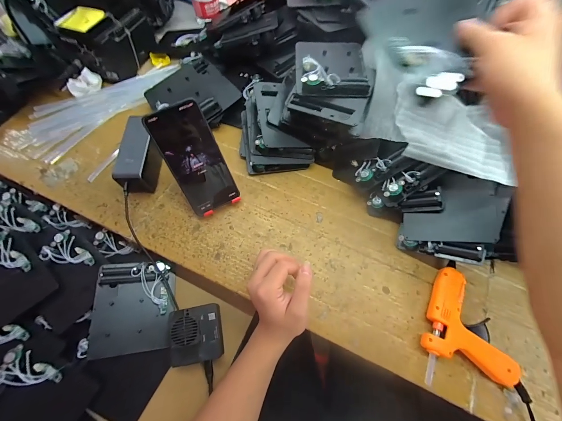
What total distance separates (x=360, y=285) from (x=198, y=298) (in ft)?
0.923

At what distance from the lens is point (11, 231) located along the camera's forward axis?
0.427 metres

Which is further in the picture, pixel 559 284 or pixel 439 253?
pixel 439 253

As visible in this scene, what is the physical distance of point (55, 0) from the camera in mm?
516

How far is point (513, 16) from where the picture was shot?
0.835ft

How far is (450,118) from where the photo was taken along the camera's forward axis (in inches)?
15.25

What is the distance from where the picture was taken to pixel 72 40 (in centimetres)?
50.5

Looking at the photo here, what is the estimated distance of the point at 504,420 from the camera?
1.085ft

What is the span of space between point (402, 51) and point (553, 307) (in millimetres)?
294

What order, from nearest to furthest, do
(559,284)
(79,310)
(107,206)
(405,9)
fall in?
(559,284), (405,9), (79,310), (107,206)

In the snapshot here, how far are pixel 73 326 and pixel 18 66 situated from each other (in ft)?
1.703

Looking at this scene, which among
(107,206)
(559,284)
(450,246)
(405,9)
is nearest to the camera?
(559,284)

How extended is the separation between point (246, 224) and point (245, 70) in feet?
1.117

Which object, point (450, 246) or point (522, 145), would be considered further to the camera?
point (450, 246)

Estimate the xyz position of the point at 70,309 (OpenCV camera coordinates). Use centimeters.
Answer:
(-32.8, 15.5, 40.5)

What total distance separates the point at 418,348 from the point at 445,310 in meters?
0.063

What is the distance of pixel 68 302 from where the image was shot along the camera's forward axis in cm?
40.8

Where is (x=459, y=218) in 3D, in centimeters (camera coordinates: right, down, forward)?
(25.3, 1.1, 36.9)

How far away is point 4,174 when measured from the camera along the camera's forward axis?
49.2 centimetres

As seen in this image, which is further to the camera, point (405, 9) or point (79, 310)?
point (79, 310)

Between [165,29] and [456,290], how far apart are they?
0.815 m

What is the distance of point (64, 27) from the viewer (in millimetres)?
487

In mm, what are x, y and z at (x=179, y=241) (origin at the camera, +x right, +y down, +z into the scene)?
(-164, 50, 422)
